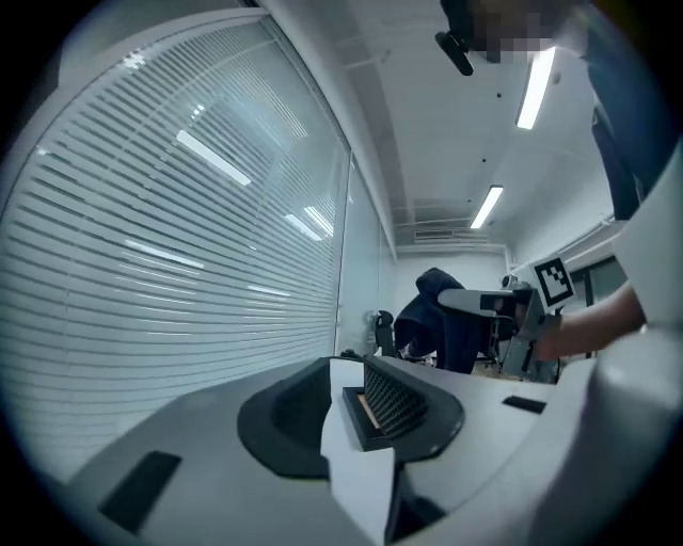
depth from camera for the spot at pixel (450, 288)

19.8 centimeters

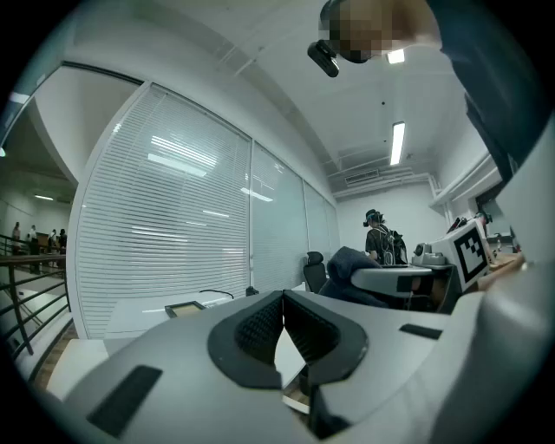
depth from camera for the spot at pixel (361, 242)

289.7 centimeters

